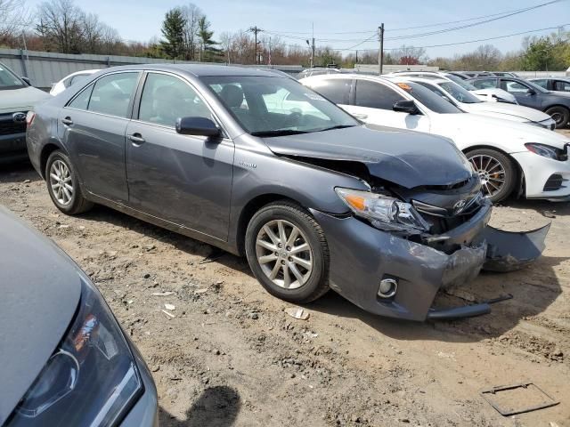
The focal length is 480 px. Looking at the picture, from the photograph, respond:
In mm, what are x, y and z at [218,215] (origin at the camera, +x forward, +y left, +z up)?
(3707, 508, -17)

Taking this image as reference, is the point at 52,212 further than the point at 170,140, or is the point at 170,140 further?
the point at 52,212

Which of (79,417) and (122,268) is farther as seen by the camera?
(122,268)

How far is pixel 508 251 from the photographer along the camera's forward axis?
404 centimetres

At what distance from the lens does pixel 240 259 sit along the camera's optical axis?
4.27 meters

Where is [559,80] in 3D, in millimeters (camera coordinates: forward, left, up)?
(17859, -10131, 4910)

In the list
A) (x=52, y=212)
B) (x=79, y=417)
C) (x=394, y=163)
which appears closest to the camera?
(x=79, y=417)

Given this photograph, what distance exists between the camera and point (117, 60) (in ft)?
78.0

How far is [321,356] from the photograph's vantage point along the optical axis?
292 centimetres

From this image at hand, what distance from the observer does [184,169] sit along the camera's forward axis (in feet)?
12.6

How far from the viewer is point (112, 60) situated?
23.4 meters

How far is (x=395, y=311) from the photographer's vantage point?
298 cm

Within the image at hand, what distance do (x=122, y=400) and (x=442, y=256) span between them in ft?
7.03

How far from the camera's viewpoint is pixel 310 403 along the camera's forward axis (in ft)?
8.22

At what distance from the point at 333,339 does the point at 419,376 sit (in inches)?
23.1

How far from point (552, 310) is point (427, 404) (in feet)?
5.15

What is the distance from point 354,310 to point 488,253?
50.9 inches

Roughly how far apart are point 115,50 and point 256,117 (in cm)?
5864

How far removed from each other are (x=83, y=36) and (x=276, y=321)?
59.9 meters

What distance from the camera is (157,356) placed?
2875mm

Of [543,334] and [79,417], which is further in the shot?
[543,334]

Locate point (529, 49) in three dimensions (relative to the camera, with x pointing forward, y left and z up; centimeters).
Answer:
(6222, -3141, 2111)

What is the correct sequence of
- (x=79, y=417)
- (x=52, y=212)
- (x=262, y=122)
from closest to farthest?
1. (x=79, y=417)
2. (x=262, y=122)
3. (x=52, y=212)
